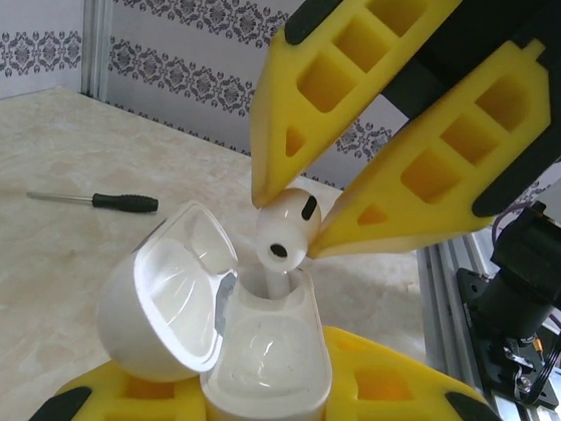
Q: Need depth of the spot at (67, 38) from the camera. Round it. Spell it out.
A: Seventy-two centimetres
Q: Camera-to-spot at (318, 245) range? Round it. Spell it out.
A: Nine centimetres
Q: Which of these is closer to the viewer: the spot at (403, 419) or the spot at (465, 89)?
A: The spot at (403, 419)
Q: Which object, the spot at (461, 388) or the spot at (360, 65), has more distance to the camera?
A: The spot at (360, 65)
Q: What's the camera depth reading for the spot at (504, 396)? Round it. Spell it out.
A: Thirty-eight centimetres
